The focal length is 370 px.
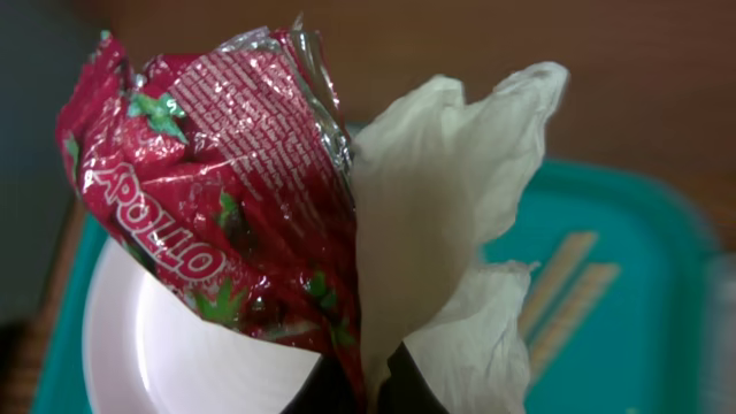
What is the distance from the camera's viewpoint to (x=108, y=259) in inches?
6.82

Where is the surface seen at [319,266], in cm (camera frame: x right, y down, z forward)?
(-1.2, 1.6, 10.1)

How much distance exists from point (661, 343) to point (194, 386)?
22.0 cm

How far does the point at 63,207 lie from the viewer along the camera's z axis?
19.4 cm

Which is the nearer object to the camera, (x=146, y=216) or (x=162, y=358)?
(x=146, y=216)

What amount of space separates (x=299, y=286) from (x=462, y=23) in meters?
0.174

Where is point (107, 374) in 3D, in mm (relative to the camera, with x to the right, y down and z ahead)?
(-115, 76, 165)

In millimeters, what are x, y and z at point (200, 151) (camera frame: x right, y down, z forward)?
(-40, -13, 91)

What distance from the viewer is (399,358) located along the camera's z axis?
0.235 ft

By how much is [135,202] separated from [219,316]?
0.033 metres

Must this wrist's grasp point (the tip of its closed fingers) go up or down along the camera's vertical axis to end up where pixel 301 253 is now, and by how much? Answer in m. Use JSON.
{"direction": "up", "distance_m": 0.022}

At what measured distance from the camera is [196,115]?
93mm

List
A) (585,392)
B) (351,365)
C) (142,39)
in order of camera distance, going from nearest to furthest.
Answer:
1. (351,365)
2. (585,392)
3. (142,39)

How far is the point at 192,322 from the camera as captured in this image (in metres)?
0.182

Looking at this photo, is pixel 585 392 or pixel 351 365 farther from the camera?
pixel 585 392

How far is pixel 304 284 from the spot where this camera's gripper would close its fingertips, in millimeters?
21

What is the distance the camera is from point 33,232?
18.1 cm

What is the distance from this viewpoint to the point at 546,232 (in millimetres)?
181

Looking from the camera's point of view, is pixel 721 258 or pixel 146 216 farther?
pixel 721 258

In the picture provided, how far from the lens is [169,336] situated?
7.06 inches

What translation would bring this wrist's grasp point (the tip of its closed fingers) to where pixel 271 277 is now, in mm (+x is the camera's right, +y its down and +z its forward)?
(-23, -16, 0)

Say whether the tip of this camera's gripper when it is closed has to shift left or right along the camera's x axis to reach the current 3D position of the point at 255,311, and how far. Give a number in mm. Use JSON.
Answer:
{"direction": "left", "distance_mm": 27}

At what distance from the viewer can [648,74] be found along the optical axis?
193mm

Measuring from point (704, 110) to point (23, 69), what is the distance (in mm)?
326

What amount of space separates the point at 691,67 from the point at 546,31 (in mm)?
76

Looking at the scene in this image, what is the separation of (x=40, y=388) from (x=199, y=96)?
173mm

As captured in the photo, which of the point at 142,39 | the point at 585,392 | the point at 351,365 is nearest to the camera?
the point at 351,365
